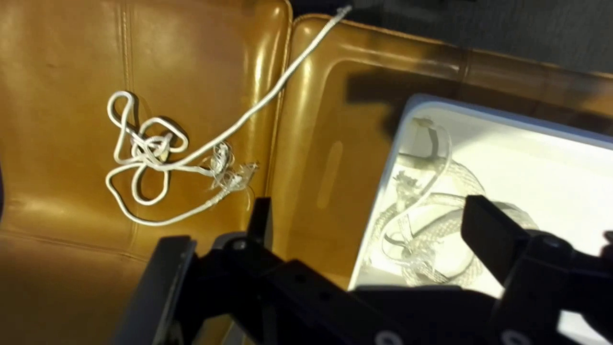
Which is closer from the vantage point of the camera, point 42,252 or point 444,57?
point 444,57

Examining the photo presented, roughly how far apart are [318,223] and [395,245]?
0.117 metres

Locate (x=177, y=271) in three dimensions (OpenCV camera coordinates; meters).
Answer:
(-0.036, 0.028, 0.099)

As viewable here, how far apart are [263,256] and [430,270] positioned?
18.21 inches

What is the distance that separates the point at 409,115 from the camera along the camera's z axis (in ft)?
1.023

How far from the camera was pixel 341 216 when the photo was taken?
0.509 meters

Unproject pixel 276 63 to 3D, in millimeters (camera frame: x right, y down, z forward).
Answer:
(-37, -137, 440)

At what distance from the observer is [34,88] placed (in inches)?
19.82

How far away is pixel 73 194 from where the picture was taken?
0.557 meters

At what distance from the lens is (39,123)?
52.1 centimetres

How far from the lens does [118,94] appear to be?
0.493 metres

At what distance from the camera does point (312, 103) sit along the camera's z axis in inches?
17.81

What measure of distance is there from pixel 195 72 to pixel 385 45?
247 mm

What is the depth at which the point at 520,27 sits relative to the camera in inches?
41.60

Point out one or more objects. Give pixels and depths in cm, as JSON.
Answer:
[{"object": "tan leather chair", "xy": [58, 96], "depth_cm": 50.5}]

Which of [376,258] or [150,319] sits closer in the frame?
[150,319]

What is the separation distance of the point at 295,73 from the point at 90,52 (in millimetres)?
287

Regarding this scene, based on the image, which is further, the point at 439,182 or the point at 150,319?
the point at 439,182
